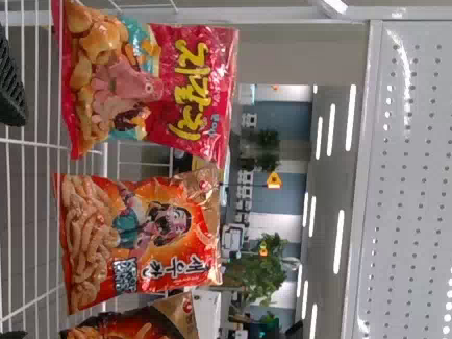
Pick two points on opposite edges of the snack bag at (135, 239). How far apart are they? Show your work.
Actual size ≈ 20.0 cm
Edges: (62, 244), (218, 235)
Size in the image = √((218 - 62)² + (244 - 235)²) = 156 px
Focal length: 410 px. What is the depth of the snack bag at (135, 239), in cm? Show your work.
Distance = focal length × actual size / size in the image = 410 × 20.0 / 156 = 52.6 cm
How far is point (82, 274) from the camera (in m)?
0.480
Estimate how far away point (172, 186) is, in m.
0.518
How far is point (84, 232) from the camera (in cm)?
47.0
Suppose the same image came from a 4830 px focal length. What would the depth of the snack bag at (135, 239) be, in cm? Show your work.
Distance = focal length × actual size / size in the image = 4830 × 20.0 / 156 = 619.2 cm
